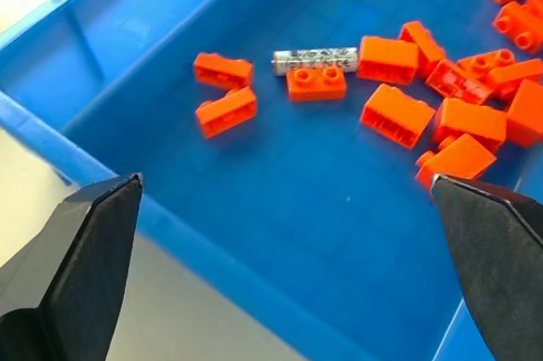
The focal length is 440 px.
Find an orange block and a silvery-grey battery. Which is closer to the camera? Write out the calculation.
Orange block: at (392, 113), depth ≈ 20.9 cm
Silvery-grey battery: at (323, 57), depth ≈ 23.1 cm
Comparison: 20.9 < 23.1
Closer: orange block
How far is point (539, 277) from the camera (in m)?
0.065
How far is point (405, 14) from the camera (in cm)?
26.0
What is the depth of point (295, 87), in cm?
22.5
